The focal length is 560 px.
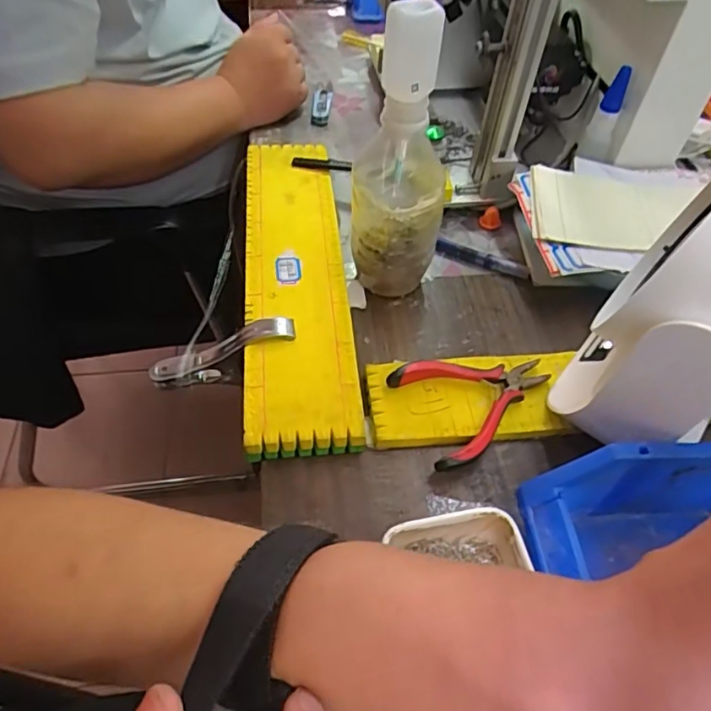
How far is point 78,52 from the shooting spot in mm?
449

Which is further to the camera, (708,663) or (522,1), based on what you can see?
(522,1)

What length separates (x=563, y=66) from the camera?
525 mm

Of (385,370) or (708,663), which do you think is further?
(385,370)

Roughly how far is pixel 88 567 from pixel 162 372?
0.25 m

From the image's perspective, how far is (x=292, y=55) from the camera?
2.047ft

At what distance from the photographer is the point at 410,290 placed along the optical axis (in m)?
0.48

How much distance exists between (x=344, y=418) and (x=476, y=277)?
20.7 cm

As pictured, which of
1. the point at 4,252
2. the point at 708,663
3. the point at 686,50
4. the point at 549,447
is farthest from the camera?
the point at 4,252

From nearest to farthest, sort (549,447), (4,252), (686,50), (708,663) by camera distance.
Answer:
(708,663) < (549,447) < (686,50) < (4,252)

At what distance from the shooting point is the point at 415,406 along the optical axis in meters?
0.40

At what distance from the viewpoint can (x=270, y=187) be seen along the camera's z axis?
533 mm

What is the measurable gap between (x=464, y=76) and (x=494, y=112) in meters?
0.23

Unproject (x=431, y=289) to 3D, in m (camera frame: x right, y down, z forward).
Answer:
(0.066, -0.058, 0.496)

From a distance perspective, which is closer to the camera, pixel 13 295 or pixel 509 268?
pixel 509 268

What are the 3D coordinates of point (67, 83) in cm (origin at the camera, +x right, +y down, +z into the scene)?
(-22.9, -21.6, 44.8)

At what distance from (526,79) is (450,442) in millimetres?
295

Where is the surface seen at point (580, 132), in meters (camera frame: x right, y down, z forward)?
(0.218, -0.216, 0.548)

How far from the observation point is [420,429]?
15.34 inches

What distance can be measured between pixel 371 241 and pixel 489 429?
173 millimetres

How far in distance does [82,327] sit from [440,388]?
0.54 meters

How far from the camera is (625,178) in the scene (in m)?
0.52

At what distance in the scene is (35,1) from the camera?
0.41 meters
